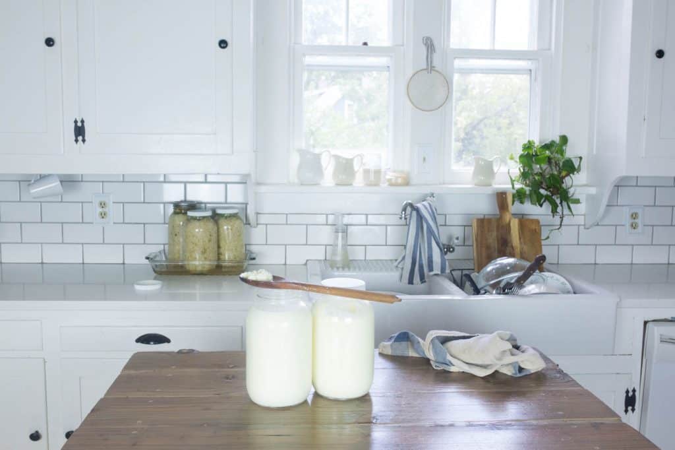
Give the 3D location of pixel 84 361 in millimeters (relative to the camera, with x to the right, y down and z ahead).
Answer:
(-886, 476, 2289)

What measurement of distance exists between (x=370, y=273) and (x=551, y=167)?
0.92 m

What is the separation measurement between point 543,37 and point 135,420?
8.26 ft

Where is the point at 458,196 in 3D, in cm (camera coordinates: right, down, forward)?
(54, -13, 295)

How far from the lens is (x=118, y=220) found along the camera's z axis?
2.86 m

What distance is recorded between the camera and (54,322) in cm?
227

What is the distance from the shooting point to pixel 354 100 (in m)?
2.96

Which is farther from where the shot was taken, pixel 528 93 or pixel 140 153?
pixel 528 93

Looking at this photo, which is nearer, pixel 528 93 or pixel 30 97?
pixel 30 97

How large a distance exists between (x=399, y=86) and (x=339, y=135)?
344 mm

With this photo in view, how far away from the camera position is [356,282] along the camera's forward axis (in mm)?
1401

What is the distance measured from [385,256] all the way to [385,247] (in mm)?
42

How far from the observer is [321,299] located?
1.32 metres

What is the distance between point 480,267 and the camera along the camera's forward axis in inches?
110

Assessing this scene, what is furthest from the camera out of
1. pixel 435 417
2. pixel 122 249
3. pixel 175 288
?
pixel 122 249

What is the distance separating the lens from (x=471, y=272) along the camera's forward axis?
9.30ft

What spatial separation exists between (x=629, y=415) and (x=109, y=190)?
7.49 ft

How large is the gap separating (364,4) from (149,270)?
1.50m

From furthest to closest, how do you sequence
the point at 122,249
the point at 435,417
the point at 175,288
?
the point at 122,249 → the point at 175,288 → the point at 435,417

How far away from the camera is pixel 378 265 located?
2850mm

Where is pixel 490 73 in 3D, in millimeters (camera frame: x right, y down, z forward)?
(704, -695, 3006)

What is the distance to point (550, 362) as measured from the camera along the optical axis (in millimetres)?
1532

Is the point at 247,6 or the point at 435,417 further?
the point at 247,6
